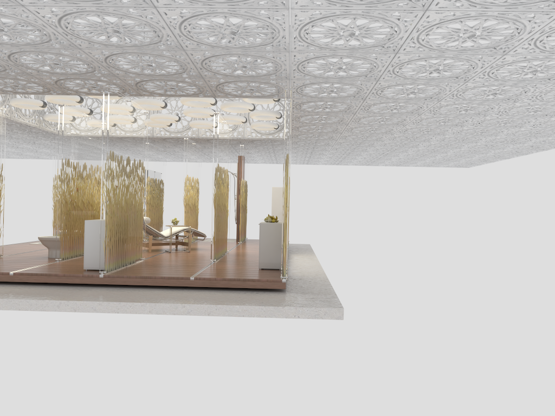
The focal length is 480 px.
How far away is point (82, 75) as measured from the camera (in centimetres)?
682

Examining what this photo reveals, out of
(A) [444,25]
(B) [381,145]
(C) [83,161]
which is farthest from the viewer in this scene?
(B) [381,145]

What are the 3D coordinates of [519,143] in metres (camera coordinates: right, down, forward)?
(6.38, -1.69, 12.67)

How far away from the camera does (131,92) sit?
7801 mm

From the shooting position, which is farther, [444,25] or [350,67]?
[350,67]

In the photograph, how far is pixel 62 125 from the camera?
7.93 m

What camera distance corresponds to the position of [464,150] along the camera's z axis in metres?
14.4

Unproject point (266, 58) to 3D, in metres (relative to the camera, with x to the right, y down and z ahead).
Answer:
(-0.14, -1.82, 5.87)

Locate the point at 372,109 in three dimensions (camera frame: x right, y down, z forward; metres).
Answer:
(1.73, -1.79, 8.75)

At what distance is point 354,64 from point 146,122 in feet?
12.9

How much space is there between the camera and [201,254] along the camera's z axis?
31.7ft

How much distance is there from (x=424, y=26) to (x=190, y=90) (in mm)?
4001

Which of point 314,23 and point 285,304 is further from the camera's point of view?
point 285,304

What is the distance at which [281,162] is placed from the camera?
19.5m

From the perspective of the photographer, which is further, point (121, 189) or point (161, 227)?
point (161, 227)

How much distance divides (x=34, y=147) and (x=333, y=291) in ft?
43.7

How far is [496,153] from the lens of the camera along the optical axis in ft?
48.3

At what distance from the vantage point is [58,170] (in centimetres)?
793

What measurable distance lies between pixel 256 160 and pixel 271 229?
11582 mm

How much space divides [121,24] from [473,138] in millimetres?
9634

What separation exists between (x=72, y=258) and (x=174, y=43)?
15.4 ft

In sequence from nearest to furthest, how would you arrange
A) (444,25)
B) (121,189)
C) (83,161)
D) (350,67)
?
1. (444,25)
2. (350,67)
3. (121,189)
4. (83,161)

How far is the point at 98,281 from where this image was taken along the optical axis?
21.4ft
